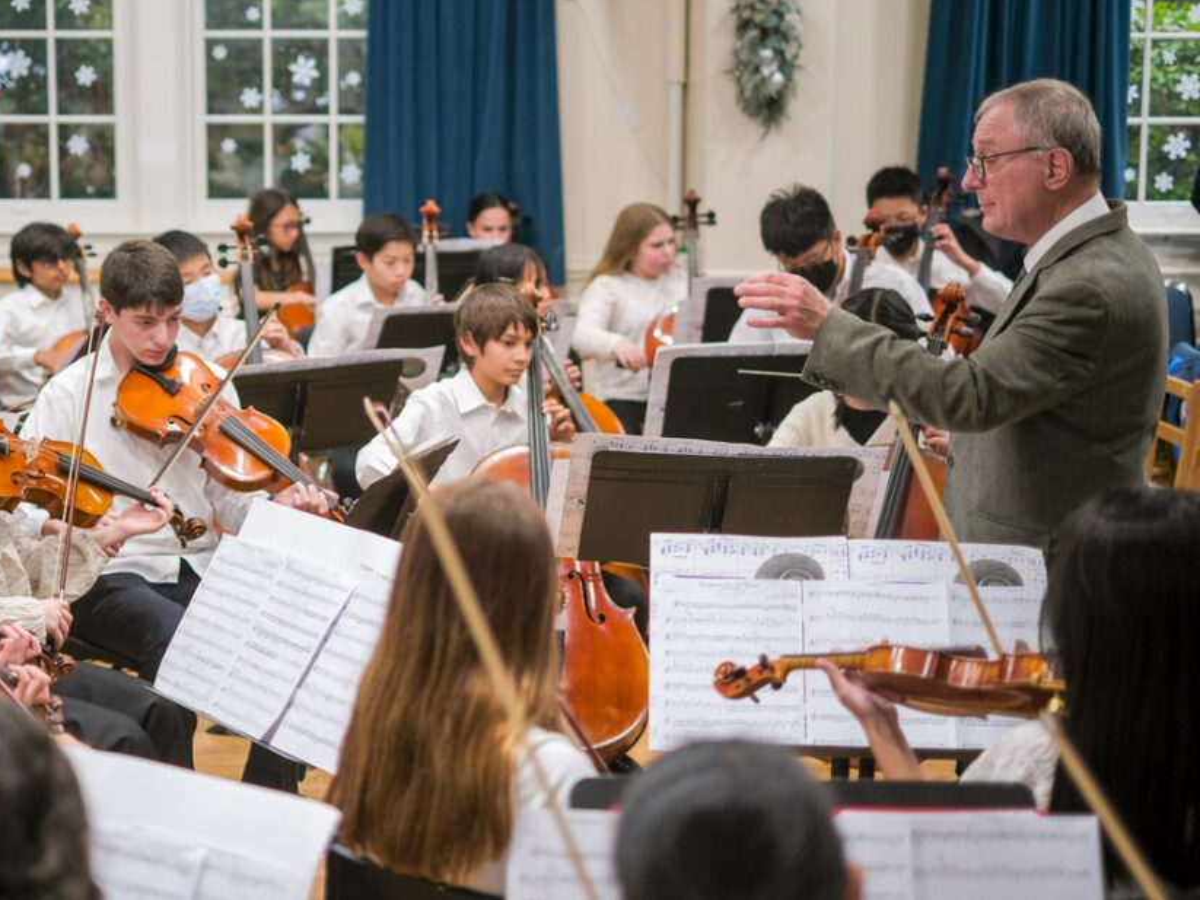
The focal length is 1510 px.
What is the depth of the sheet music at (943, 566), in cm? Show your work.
Endpoints: (848, 558), (1046, 569)
Actual span ≈ 27.5 cm
Span in the image = sqrt((1046 - 848)^2 + (569 - 558)^2) = 198 px
Distance = focal length * actual span / span in the image = 1510 * 27.5 / 198 = 209.7 cm
